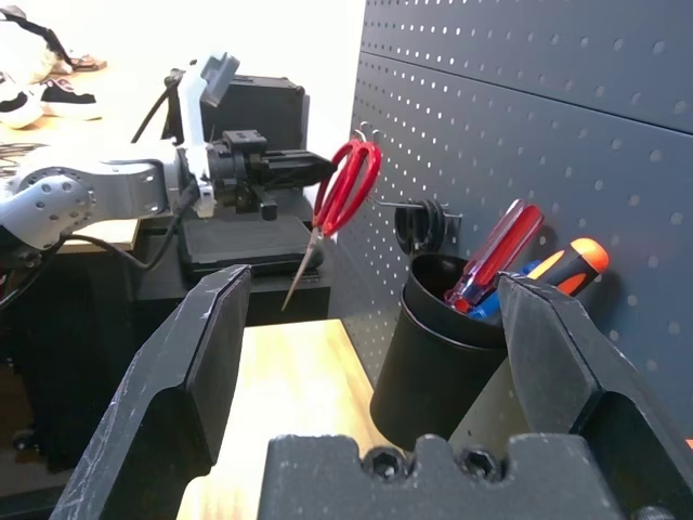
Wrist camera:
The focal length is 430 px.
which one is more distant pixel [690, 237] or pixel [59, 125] Pixel [59, 125].
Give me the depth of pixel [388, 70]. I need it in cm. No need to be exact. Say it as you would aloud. Fifty-one centimetres.
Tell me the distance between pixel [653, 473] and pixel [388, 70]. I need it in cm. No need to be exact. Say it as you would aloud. Fifty-one centimetres.
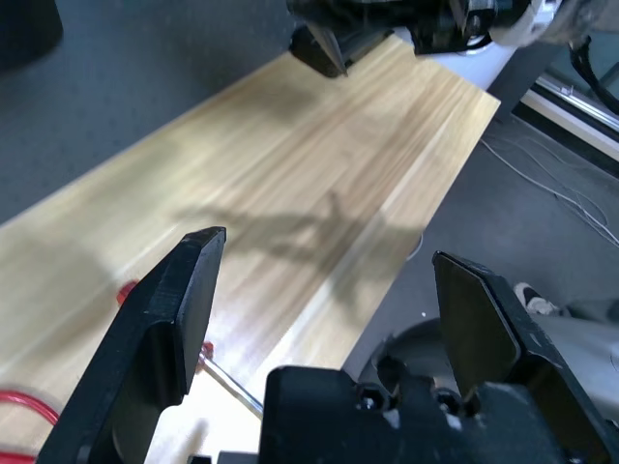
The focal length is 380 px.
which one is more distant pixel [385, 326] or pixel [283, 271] Pixel [385, 326].
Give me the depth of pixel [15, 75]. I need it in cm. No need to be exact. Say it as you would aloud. Twenty-four centimetres.
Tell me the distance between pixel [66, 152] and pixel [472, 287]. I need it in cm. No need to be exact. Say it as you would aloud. Thirty-three centimetres.
